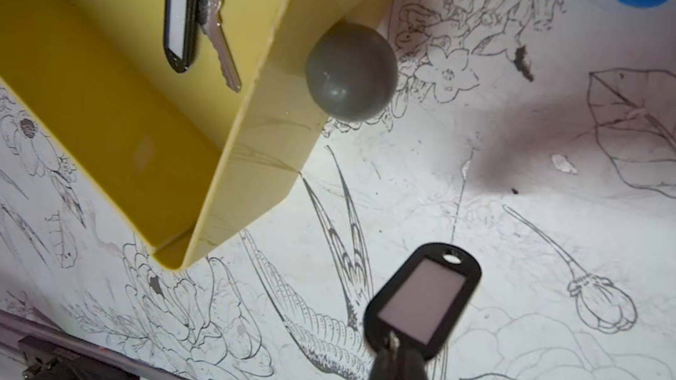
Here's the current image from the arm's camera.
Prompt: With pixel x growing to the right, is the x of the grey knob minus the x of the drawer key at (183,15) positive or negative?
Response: positive

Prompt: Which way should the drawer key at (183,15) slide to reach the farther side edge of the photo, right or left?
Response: right

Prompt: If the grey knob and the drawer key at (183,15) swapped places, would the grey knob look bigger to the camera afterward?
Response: no

